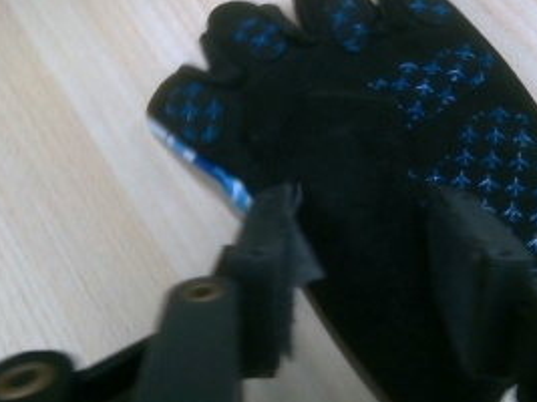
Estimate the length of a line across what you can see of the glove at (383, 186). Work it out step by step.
True size ≈ 6.2 cm
Edge pixels: (312, 247), (513, 77)
Apparent size = √((513 − 312)² + (247 − 77)²) = 263 px
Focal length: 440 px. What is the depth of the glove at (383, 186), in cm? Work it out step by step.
Depth = focal length × true size / apparent size = 440 × 6.2 / 263 = 10.4 cm
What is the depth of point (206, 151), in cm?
10.1
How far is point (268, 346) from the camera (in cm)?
6.9
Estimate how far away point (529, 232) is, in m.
0.093
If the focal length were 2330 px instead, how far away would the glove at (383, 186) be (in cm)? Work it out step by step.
Depth = focal length × true size / apparent size = 2330 × 6.2 / 263 = 54.9 cm
